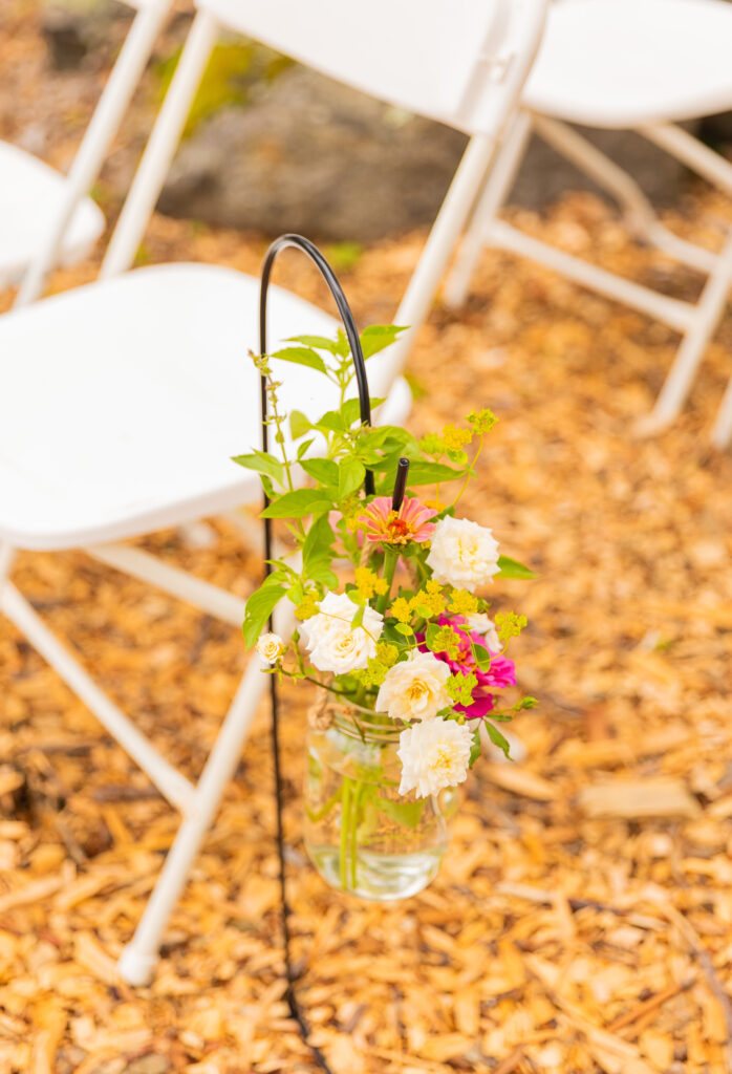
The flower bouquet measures 15 cm across.
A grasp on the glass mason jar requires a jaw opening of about 10 cm.
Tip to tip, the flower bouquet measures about 32 cm.
